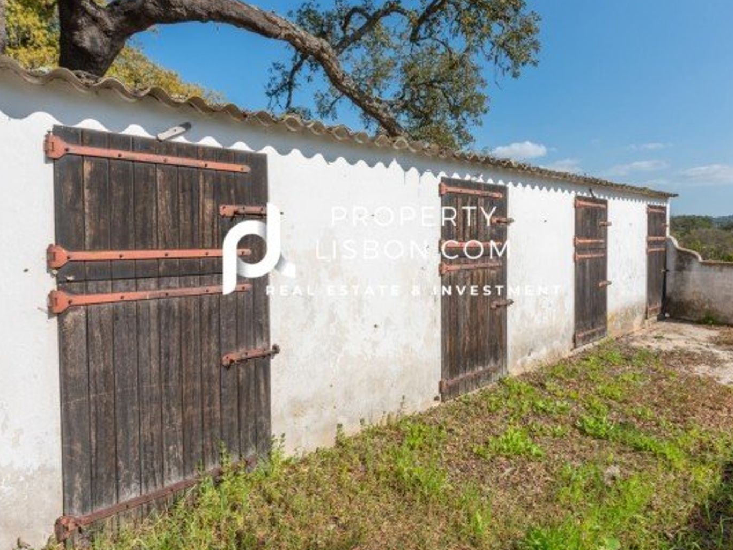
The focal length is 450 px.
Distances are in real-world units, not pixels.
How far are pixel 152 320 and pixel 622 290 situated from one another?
324 inches

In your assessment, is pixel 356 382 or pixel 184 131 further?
pixel 356 382

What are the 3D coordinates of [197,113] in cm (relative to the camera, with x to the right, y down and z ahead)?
(-117, -113, 318)

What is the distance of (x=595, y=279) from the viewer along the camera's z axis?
7.62 meters

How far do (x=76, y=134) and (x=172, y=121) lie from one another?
583mm

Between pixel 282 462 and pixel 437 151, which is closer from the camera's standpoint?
pixel 282 462

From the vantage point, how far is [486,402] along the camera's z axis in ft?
17.2

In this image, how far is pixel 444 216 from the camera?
504 centimetres

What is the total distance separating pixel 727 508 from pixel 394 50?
1167 cm

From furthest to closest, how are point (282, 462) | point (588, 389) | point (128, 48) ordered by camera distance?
point (128, 48), point (588, 389), point (282, 462)

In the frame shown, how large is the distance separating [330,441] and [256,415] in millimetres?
844

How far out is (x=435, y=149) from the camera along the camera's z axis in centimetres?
469

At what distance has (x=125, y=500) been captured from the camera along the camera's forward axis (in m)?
3.07

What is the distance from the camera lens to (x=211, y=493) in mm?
3290

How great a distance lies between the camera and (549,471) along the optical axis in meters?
3.73

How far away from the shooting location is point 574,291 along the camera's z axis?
715 cm

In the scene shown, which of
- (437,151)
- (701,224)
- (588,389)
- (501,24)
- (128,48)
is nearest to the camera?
(437,151)

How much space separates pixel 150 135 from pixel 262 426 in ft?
7.51

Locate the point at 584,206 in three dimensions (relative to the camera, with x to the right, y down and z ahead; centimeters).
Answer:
(361, -114, 725)

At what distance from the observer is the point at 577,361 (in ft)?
22.0

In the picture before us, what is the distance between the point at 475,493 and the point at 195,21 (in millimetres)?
6608

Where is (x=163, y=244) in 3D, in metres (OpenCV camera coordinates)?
(-1.34, -0.21, 3.10)

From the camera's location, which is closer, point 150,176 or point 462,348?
point 150,176
